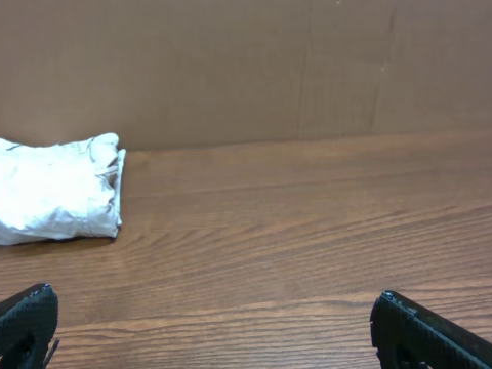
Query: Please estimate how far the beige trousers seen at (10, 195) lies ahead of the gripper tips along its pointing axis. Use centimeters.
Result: To be level with the beige trousers seen at (10, 195), the gripper must still advance 28.8cm.
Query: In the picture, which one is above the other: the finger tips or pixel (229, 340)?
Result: In the picture, the finger tips are above pixel (229, 340).
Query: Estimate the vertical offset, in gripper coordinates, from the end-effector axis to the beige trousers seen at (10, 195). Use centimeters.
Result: The TCP, moving up or down in the gripper's own frame to center on the beige trousers seen at (10, 195), needs to go 11.7cm down.
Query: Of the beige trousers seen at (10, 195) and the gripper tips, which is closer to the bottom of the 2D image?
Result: The gripper tips are closer to the bottom edge than the beige trousers seen at (10, 195).
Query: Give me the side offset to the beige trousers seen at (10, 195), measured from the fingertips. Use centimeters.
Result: Measured left/right from the fingertips, the beige trousers seen at (10, 195) sit 25.4cm left.
